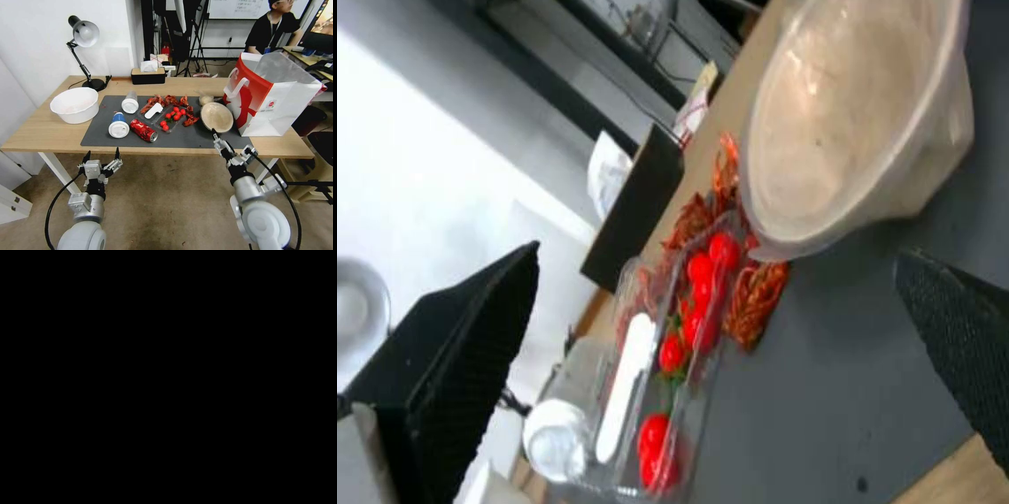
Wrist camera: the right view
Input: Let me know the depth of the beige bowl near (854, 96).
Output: It's roughly 0.281 m from the lens.
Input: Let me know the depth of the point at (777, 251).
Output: It's roughly 0.216 m from the lens.
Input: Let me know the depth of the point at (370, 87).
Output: It's roughly 0.769 m from the lens.
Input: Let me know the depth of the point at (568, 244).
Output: It's roughly 0.869 m from the lens.
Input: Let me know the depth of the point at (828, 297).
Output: It's roughly 0.275 m from the lens.
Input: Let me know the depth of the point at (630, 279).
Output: It's roughly 0.542 m from the lens.
